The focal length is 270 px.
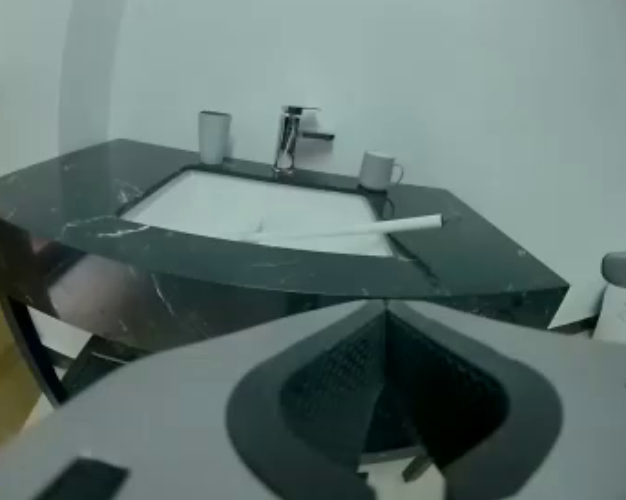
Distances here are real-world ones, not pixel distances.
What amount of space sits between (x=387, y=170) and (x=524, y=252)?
0.396 metres

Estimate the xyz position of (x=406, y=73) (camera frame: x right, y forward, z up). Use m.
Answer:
(0.253, 0.649, 0.501)

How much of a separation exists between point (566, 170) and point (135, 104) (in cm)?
158.7

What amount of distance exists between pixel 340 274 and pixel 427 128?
61.6 cm

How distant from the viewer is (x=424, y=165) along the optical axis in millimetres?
798

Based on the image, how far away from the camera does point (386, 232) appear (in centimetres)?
50.8

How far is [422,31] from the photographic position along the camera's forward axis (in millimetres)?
577

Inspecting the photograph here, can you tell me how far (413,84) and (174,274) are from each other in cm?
75.2

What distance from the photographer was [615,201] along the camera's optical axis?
870mm

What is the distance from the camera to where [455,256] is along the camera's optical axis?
44.9 cm

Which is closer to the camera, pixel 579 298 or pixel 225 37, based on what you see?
pixel 225 37

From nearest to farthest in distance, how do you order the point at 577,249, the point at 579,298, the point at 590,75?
the point at 590,75 → the point at 577,249 → the point at 579,298

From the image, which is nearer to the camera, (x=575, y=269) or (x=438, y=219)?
(x=438, y=219)

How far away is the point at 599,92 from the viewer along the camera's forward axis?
59.8cm

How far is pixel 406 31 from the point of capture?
582 millimetres

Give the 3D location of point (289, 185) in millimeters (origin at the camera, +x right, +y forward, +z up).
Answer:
(-65, 715, 164)

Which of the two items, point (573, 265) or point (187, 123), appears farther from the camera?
point (573, 265)

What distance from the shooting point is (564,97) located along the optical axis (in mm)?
633

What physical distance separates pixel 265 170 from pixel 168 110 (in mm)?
351

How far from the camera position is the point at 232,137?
773 mm

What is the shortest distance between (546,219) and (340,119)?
0.973m

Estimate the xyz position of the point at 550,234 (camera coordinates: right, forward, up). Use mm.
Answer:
(1027, 952, 2)

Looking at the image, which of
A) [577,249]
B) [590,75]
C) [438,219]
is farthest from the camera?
[577,249]
